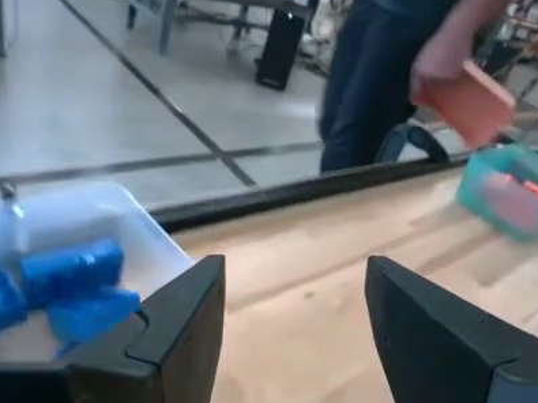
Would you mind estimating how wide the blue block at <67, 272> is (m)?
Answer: 0.030 m
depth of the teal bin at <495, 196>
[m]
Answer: 0.594 m
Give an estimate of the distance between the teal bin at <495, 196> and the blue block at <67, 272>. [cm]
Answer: 54.1 cm
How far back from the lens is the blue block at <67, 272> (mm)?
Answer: 280 mm
